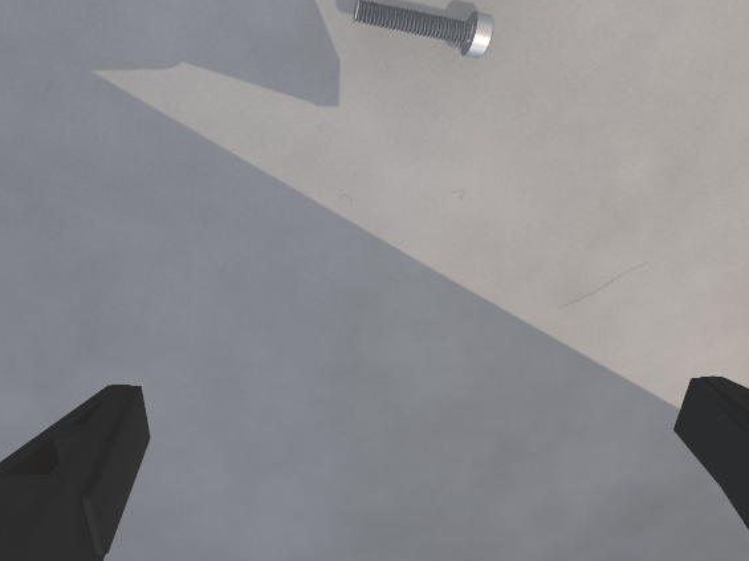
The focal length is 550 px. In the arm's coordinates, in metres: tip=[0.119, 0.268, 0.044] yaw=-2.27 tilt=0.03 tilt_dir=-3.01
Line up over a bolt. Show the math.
Bolt: at (431, 25)
Where the gripper would land: (357, 197)
Gap right in the image ~ 0.016 m
Gap up in the image ~ 0.050 m
Image right, in the arm's axes = (cos(yaw), sin(yaw)) = (cos(-2.27), sin(-2.27)) = (-0.644, -0.765)
Image up, in the arm's axes = (-sin(yaw), cos(yaw)) = (0.765, -0.644)
Move = gap right * image right + gap up * image up = 0.016 * (-0.644, -0.765) + 0.050 * (0.765, -0.644) = (0.028, -0.044) m
New position = tip + move = (0.119, 0.268) + (0.028, -0.044) = (0.147, 0.224) m
Distance to move = sqrt(0.028**2 + (-0.044)**2) = 0.052 m
Already lined up (within 0.02 m)? 0.052 >= 0.02, so no
